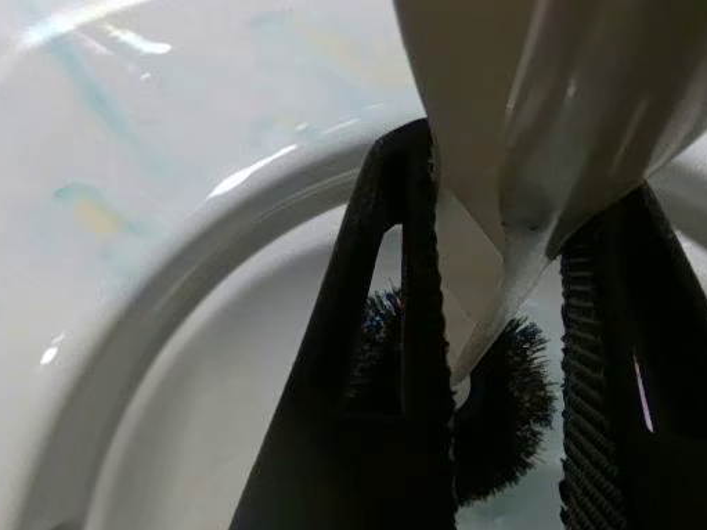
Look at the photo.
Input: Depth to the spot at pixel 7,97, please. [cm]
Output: About 27.8 centimetres
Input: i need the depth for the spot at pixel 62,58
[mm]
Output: About 278 millimetres
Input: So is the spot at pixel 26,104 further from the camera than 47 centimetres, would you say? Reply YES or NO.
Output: NO
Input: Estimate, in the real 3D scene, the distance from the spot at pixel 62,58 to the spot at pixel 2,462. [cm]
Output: About 12.1 centimetres
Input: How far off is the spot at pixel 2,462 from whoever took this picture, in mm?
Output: About 263 millimetres
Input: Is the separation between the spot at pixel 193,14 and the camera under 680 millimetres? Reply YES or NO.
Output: YES
